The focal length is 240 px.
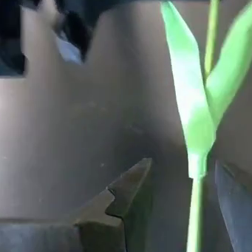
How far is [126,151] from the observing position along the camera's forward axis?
0.871ft

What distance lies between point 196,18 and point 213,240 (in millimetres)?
278

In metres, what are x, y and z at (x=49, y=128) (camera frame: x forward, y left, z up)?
(0.312, 0.091, -0.003)

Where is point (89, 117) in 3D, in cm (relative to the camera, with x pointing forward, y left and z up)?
(30.1, 4.2, 1.1)

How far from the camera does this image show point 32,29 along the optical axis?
1.346 ft

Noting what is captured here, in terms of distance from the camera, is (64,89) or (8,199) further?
(64,89)

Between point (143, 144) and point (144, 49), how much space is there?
0.136 m

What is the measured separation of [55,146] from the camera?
0.297 m

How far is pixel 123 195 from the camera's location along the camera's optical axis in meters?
0.070

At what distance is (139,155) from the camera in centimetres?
25.9

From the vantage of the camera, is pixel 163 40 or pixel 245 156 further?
pixel 163 40

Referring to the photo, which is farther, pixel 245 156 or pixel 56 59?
pixel 56 59

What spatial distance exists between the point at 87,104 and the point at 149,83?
3.22 inches

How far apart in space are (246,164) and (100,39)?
26.1 centimetres

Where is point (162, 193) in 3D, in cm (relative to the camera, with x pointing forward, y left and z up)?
(23.3, -3.6, -6.7)

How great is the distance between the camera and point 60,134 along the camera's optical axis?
0.992 ft

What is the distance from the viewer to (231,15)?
306 mm

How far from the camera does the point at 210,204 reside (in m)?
0.214

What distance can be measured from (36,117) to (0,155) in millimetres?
61

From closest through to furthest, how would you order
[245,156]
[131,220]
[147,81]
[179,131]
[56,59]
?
[131,220]
[245,156]
[179,131]
[147,81]
[56,59]

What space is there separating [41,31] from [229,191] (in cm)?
40.0

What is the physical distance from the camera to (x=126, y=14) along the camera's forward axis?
36.3 centimetres

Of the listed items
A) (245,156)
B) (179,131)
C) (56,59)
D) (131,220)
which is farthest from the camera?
(56,59)
